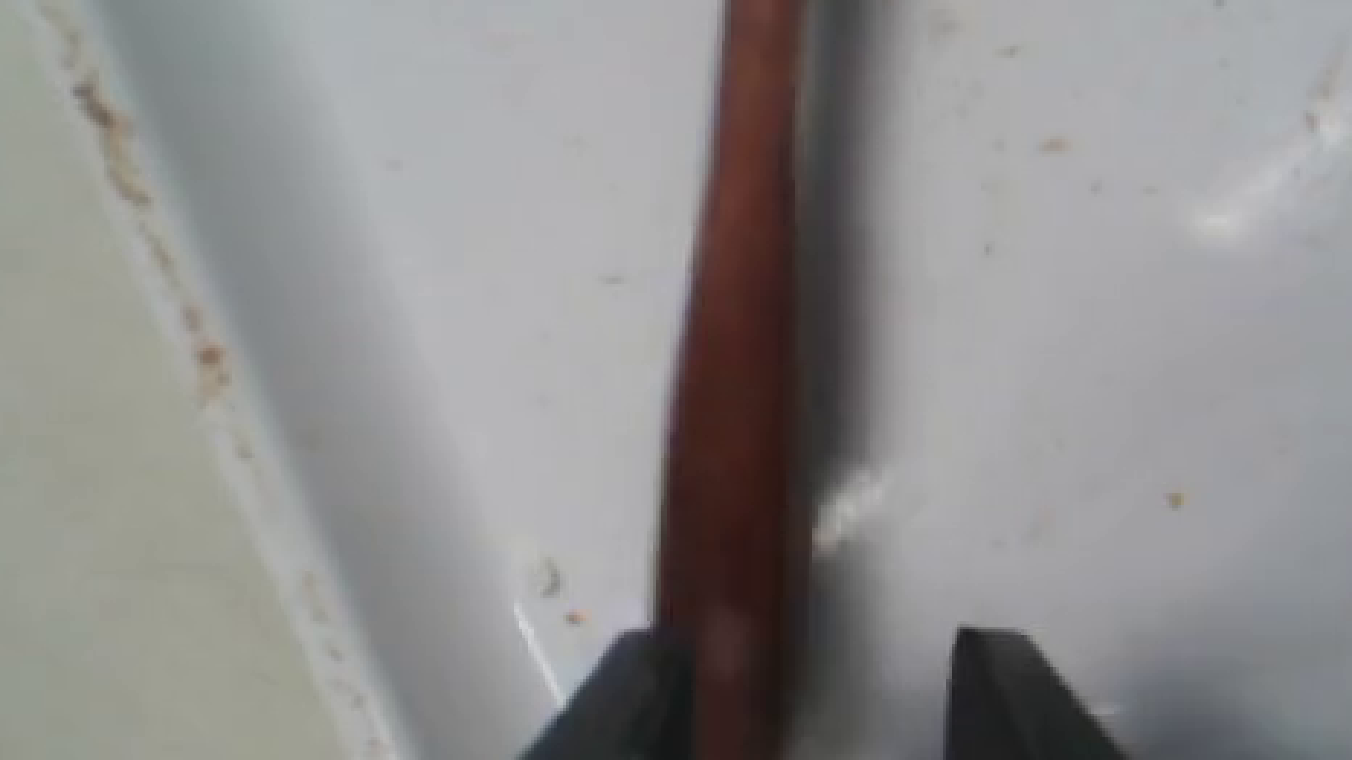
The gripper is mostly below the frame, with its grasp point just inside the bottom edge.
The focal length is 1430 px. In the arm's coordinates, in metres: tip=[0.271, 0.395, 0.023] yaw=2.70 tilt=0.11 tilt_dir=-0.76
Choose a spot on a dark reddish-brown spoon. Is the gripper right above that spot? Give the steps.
Dark reddish-brown spoon: pixel (729, 564)
Spot straight below the gripper: (856, 560)
Error right in the image ≈ -0.012 m
Error up in the image ≈ 0.002 m
Image right, in the arm's axes = (cos(yaw), sin(yaw)) = (cos(2.70), sin(2.70)) = (-0.904, 0.427)
Image up, in the arm's axes = (-sin(yaw), cos(yaw)) = (-0.427, -0.904)
Move = error right · image right + error up · image up = -0.012 · (-0.904, 0.427) + 0.002 · (-0.427, -0.904) = (0.010, -0.007) m
New position = tip + move = (0.271, 0.395) + (0.010, -0.007) = (0.281, 0.388) m
Distance to move = √(0.010² + (-0.007)²) = 0.012 m
Lined up (within 0.02 m)? 0.012 < 0.02, so yes
